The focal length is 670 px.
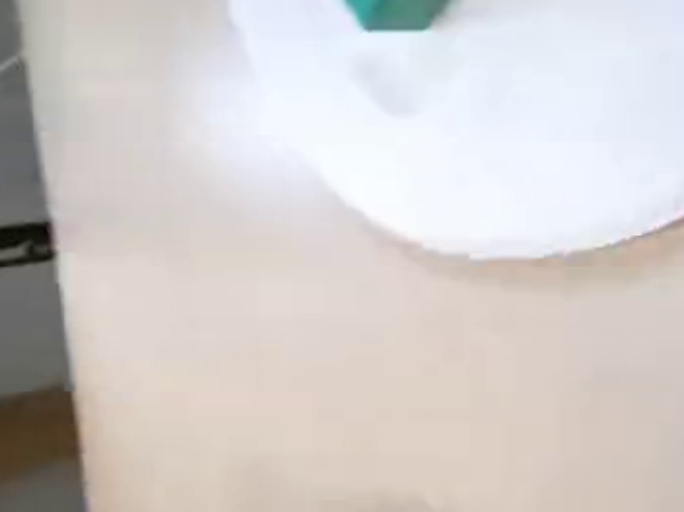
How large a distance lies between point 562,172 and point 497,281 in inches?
1.23

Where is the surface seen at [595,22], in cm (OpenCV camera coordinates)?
(4.9, -4.5, 15.9)

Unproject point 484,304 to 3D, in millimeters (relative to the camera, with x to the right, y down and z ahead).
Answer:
(36, 13, 187)

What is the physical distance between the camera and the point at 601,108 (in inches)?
6.27

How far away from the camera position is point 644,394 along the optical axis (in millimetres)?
166

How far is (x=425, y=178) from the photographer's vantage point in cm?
18.7

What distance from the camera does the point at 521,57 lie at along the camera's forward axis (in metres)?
0.17

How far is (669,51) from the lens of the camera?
15.0cm

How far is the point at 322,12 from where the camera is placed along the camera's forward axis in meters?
0.20

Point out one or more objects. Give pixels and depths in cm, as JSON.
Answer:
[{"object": "plate", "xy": [640, 96], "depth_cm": 15.4}]

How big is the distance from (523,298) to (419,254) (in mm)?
31

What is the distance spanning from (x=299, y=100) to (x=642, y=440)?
0.419 ft

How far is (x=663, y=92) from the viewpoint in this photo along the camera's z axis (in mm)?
151

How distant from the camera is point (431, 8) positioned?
0.18 metres

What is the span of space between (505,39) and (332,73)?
1.97 inches
